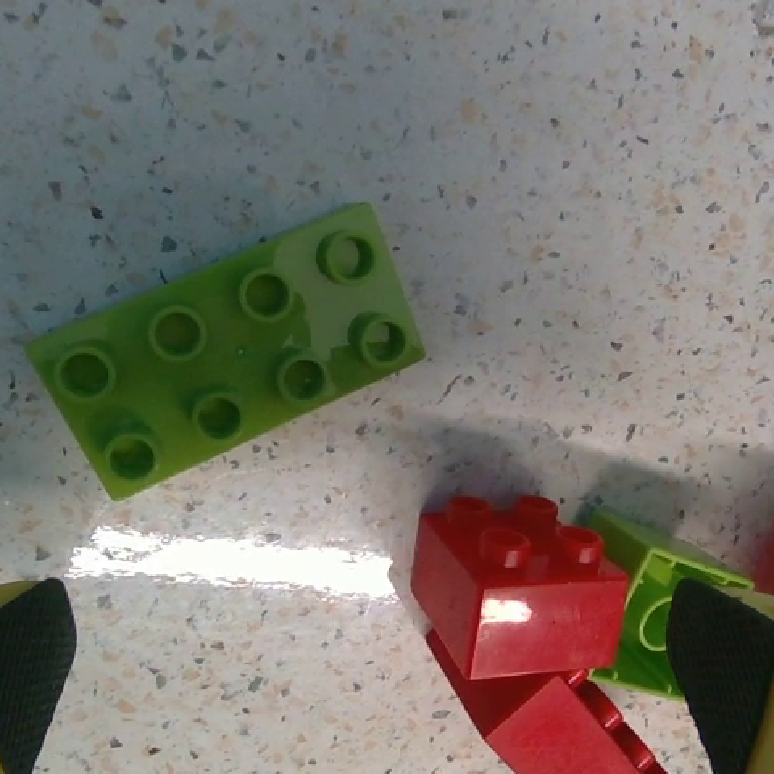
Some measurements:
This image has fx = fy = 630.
If I drag the red lego near [518, 592] straight away from the green lego near [213, 358], which way does it move in the image, left or right?
right
If the red lego near [518, 592] were shoved sideways into the green lego near [213, 358], which side of the red lego near [518, 592] would take the hit, right or left, as the camera sees it?
left
